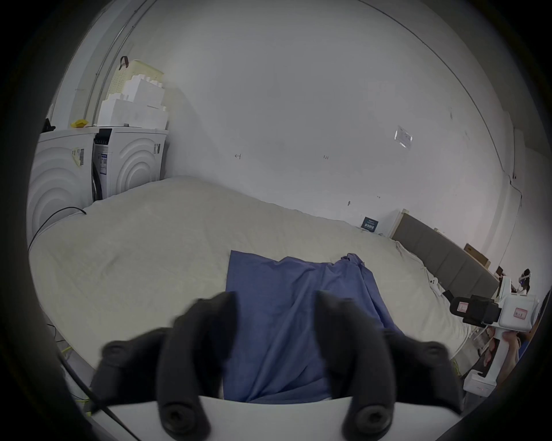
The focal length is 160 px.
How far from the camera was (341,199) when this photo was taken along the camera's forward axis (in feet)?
4.271

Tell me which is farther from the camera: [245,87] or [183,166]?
[183,166]

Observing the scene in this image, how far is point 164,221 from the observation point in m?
0.520

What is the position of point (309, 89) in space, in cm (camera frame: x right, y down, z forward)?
(25.0, -100.2, 95.9)

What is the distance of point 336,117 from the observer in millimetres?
1046

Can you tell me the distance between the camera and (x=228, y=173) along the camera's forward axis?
1.204 meters

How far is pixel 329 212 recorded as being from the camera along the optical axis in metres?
1.338

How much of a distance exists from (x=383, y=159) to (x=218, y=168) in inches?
54.91

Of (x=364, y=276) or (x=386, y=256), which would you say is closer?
(x=364, y=276)

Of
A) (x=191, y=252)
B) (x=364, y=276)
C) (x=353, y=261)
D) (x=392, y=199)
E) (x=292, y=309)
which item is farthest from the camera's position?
(x=392, y=199)

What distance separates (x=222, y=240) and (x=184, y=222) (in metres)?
0.181

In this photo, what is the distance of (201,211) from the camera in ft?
2.287

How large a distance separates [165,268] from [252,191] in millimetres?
980

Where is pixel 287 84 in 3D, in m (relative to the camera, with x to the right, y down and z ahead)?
(0.081, -1.029, 0.945)

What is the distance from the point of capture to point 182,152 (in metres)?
1.124

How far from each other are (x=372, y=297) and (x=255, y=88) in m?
1.449

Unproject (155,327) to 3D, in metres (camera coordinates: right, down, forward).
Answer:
(-0.234, 0.207, 0.214)

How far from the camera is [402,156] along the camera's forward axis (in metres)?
1.145

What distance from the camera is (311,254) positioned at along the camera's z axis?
0.661 m

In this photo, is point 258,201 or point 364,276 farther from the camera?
point 258,201

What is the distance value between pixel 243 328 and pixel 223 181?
113.4 cm

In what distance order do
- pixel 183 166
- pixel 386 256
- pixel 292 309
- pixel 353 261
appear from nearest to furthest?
pixel 292 309 → pixel 353 261 → pixel 386 256 → pixel 183 166

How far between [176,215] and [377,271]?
95.4 cm
